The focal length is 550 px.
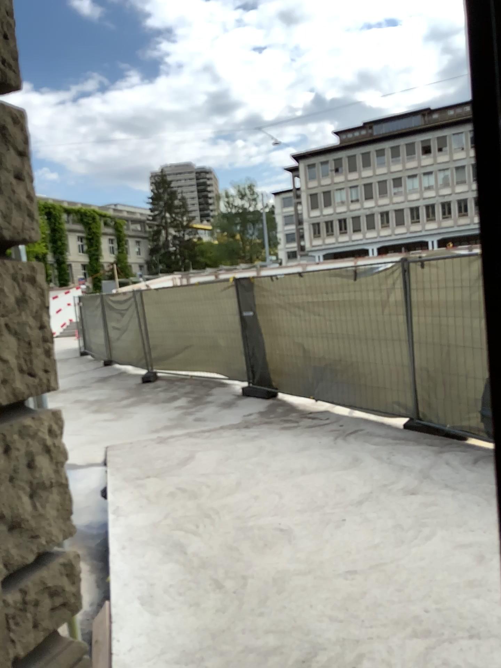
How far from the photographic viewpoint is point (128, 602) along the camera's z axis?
2.78m

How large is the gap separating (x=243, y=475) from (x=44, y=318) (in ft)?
10.9

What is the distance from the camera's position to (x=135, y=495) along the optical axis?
4.63m

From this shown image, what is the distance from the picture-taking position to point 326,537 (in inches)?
133

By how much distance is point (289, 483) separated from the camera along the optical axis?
177 inches

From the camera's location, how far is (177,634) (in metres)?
2.45

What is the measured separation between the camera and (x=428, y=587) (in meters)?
2.67

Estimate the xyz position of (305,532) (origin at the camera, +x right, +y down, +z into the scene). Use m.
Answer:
(0.34, 1.27, 3.48)

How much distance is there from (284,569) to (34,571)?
1601 millimetres

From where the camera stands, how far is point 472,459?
4793 millimetres

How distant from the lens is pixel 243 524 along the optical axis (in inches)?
146

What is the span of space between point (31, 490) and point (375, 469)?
3454 mm

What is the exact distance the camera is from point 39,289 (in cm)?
182

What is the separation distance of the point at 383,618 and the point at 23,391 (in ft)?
5.99

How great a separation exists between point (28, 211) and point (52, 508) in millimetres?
974

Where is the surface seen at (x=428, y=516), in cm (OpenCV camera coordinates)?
(114, 119, 356)

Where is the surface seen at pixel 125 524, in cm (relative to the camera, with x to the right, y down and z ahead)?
(-91, 139, 398)
